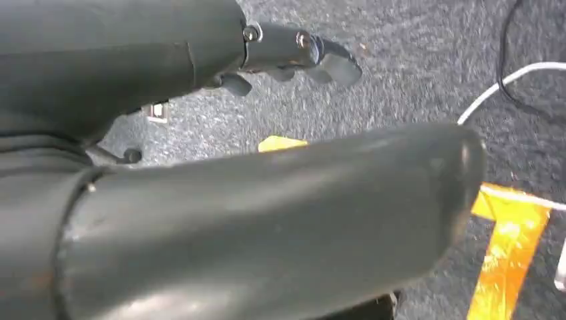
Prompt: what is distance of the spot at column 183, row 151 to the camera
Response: about 23.6 in

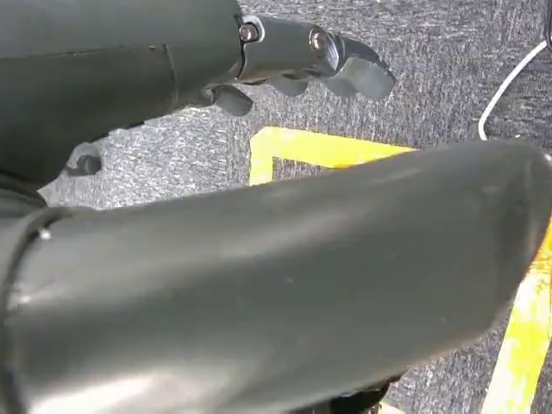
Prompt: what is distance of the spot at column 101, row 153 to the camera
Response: about 28.4 in

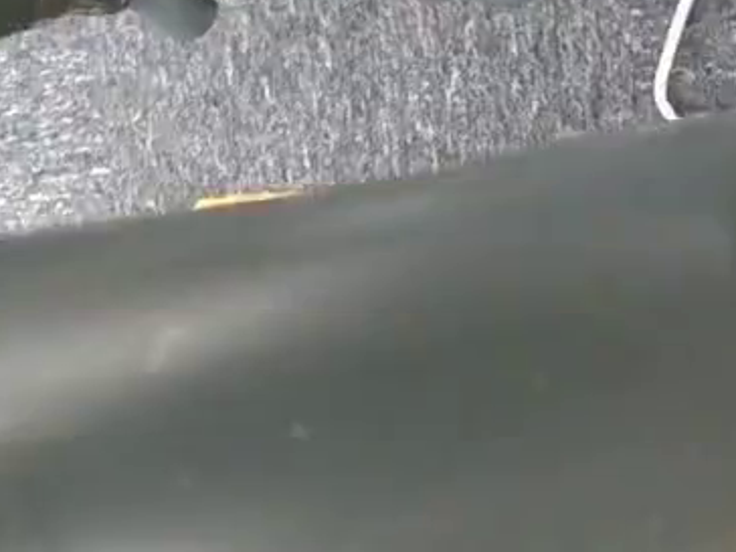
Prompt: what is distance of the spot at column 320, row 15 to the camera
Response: about 17.8 in

